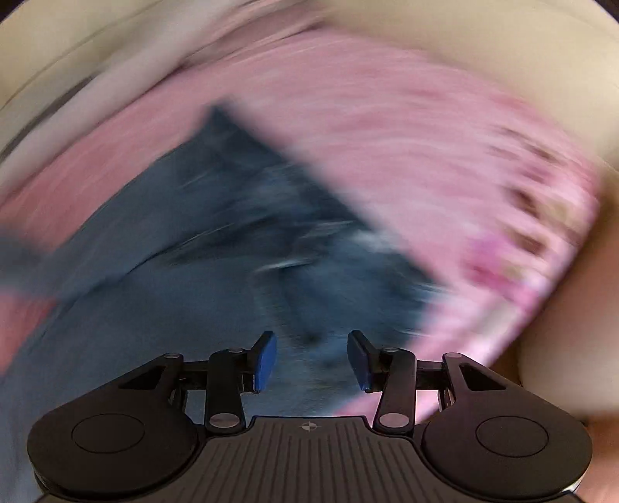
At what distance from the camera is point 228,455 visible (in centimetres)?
4.6

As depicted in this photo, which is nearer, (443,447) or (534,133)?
(443,447)

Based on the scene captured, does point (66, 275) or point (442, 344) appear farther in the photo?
point (66, 275)

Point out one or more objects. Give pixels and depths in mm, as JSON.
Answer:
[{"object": "blanket", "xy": [425, 135], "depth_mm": 320}, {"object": "jeans", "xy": [231, 231], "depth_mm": 257}]

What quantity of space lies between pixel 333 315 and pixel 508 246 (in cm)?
18.2

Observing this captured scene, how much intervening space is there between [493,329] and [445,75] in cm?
47.6

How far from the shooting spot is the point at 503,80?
0.390 metres

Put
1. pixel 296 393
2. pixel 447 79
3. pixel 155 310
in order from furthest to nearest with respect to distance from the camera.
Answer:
1. pixel 447 79
2. pixel 155 310
3. pixel 296 393

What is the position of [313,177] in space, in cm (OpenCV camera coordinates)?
(0.5, -9.5, 29.3)

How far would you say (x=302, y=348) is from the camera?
0.652 feet

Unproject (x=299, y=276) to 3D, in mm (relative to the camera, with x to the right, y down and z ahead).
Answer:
(-7, 7, 223)

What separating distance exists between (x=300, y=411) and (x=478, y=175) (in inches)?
11.74

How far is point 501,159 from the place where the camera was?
0.922 feet

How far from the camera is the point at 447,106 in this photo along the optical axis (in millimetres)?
353

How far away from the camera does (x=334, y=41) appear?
55.1 centimetres

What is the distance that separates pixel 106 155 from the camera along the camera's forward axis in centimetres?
41.4

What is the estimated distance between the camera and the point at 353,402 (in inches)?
7.18

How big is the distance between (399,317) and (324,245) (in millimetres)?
82
